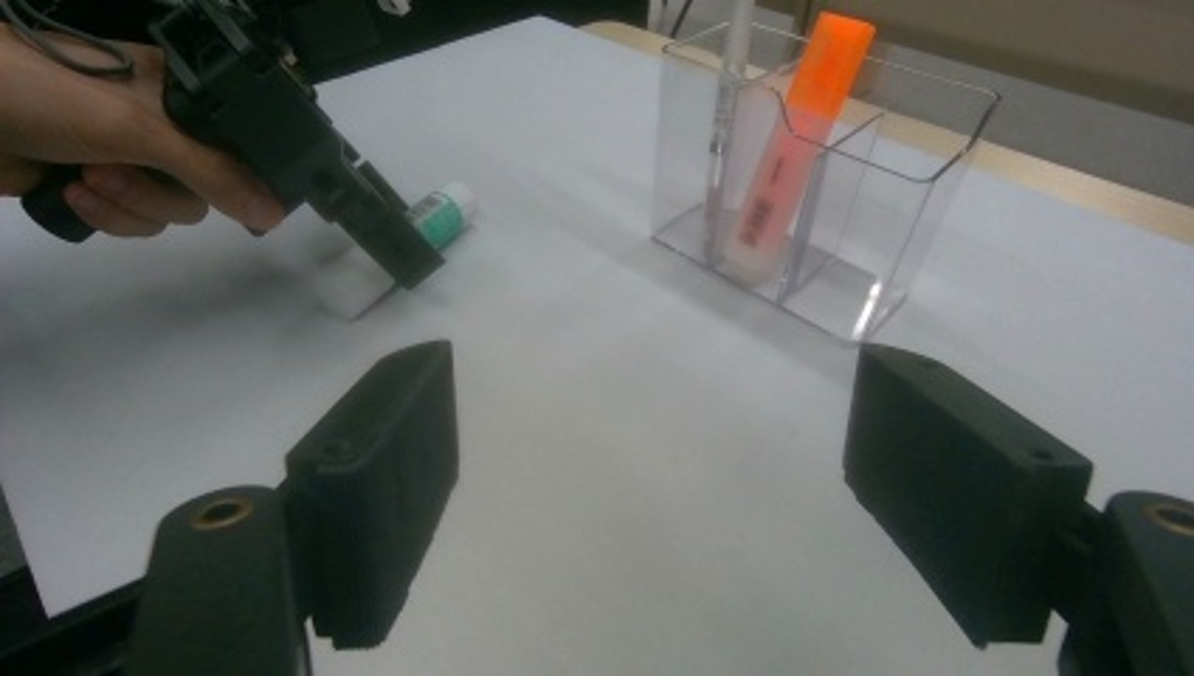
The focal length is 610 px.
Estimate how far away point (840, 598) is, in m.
0.200
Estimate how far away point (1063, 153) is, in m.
1.843
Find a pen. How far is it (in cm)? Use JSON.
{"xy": [736, 49], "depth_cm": 29.2}
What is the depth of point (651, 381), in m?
0.266
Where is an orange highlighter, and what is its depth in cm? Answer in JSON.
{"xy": [840, 43], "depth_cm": 25.6}
